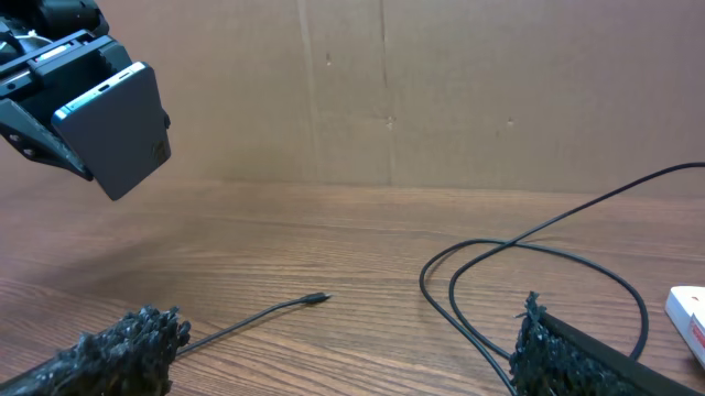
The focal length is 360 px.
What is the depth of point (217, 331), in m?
0.365
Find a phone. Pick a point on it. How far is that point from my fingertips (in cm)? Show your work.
Where the fingertips would meet: at (348, 327), depth ≈ 9.5 cm
Phone: at (111, 124), depth ≈ 26.9 cm
Ahead = object depth - fingertip depth = 26.9 - 9.5 = 17.4 cm
Right of the fingertips ≈ -18.0 cm
Down from the fingertips ≈ -8.9 cm
Distance = √(ahead² + right² + down²) = √(17.4² + (-18.0)² + (-8.9)²) = 26.6 cm
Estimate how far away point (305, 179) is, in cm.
72.2
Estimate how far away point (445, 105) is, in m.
0.575
